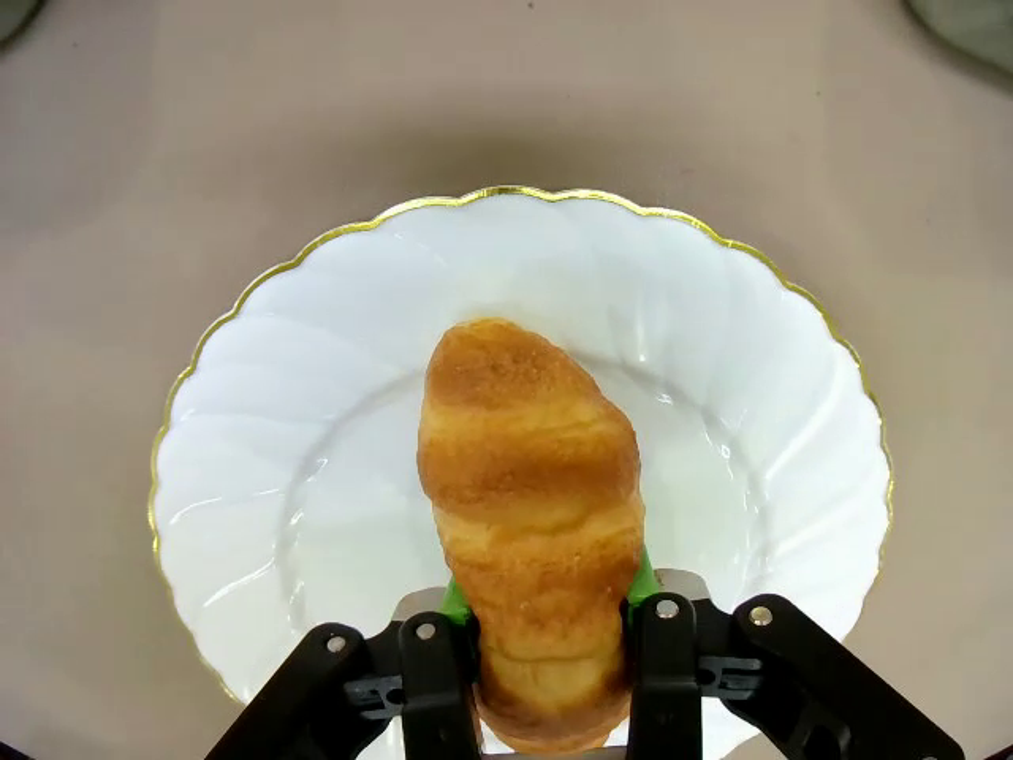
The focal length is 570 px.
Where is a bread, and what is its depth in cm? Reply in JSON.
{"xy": [529, 458], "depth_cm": 10.8}
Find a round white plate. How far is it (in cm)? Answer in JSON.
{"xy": [290, 507], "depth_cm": 14.7}
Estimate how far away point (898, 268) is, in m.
0.135
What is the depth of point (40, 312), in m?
0.139
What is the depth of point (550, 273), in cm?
12.4
